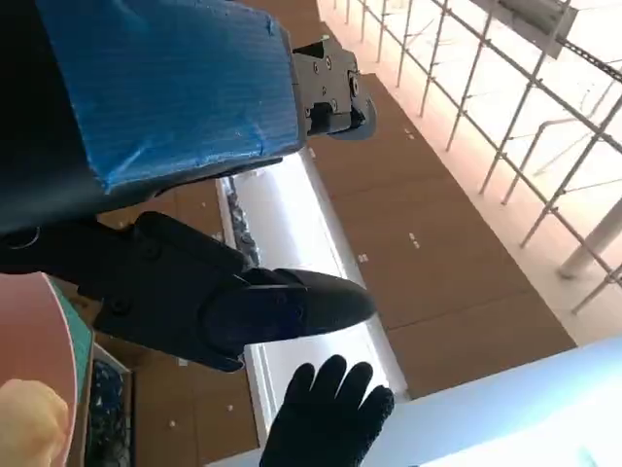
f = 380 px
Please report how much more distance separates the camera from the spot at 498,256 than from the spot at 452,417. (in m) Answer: Roughly 0.93m farther from the camera.
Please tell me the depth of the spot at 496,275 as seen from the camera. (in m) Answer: The camera is 1.85m from the spot at 496,275.
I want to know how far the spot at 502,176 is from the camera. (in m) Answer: Maybe 2.82m.
